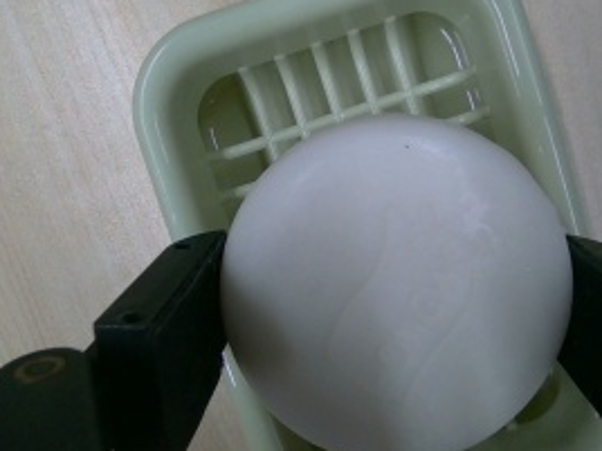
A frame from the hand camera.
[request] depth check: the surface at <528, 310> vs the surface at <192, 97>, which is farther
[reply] surface at <192, 97>
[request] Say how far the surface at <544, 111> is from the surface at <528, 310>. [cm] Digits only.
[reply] 4.4
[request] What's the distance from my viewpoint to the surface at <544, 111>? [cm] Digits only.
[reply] 9.6
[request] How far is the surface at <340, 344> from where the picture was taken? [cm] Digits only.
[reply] 7.7
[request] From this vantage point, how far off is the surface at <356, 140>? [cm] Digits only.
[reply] 7.6
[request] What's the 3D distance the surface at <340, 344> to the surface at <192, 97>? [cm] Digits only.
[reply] 6.4
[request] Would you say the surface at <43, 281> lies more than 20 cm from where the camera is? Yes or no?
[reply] no
